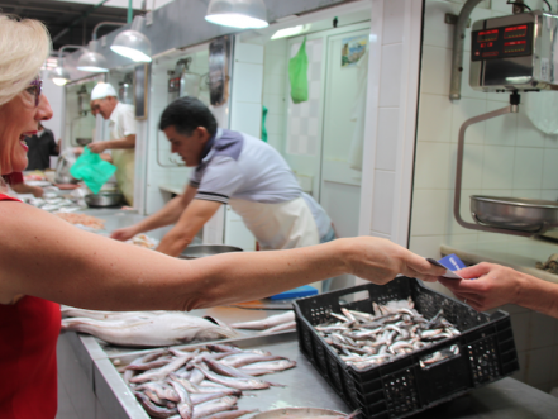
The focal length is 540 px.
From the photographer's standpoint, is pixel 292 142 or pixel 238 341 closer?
pixel 238 341

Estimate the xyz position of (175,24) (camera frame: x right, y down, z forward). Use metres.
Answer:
(-1.03, -1.84, 5.35)

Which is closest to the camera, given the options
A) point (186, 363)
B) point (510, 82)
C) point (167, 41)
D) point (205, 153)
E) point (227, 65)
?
point (186, 363)

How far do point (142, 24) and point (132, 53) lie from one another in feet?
5.55

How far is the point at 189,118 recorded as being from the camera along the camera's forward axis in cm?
319

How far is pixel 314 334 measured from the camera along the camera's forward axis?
1.74 metres

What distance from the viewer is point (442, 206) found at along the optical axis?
9.98 ft

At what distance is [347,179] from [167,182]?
2.29m

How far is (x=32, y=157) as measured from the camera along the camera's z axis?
31.3ft

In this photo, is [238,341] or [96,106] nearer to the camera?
[238,341]

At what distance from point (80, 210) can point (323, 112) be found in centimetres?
290

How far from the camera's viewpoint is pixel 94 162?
233 inches

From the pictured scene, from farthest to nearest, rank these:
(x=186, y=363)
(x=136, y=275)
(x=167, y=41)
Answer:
(x=167, y=41), (x=186, y=363), (x=136, y=275)

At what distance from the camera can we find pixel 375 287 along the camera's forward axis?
211 cm

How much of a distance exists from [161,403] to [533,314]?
102 inches

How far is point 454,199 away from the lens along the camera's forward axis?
10.0 ft

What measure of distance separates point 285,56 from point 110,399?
17.5ft

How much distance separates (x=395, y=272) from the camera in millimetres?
1373

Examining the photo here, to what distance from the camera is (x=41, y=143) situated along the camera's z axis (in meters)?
9.60

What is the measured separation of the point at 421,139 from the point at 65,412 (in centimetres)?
223

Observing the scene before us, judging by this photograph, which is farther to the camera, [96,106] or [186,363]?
[96,106]

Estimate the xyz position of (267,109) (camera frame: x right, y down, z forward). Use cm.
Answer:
(-13, -118, 632)

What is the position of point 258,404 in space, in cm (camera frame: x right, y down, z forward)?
(-6, 59, 163)
